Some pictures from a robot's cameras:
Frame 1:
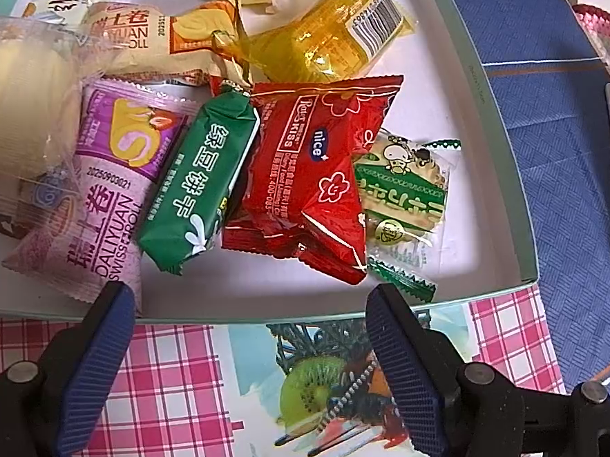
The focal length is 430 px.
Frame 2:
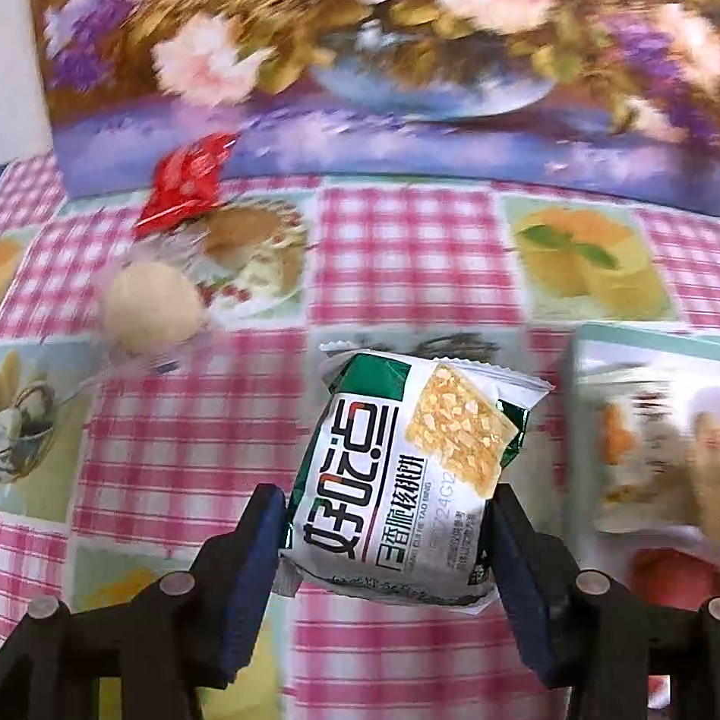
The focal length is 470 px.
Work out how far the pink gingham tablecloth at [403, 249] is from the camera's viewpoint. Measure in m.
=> 0.289 metres
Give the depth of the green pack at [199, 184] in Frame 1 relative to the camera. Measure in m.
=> 0.163 metres
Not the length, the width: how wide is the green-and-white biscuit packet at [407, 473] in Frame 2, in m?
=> 0.048 metres
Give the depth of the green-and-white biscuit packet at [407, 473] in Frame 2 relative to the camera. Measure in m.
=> 0.112 metres
